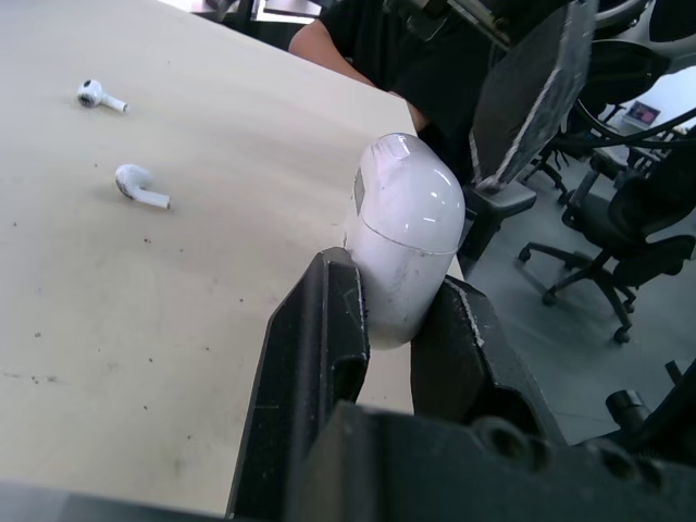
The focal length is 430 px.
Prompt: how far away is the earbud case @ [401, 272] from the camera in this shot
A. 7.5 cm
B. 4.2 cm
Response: A

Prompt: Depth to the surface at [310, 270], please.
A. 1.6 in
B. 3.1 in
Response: B

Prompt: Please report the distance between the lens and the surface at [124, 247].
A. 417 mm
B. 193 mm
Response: B

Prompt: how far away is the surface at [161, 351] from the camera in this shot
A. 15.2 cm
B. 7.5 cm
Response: A

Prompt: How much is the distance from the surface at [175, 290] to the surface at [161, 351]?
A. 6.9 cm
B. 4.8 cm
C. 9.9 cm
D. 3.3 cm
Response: D

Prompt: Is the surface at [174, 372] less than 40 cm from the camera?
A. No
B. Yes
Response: B

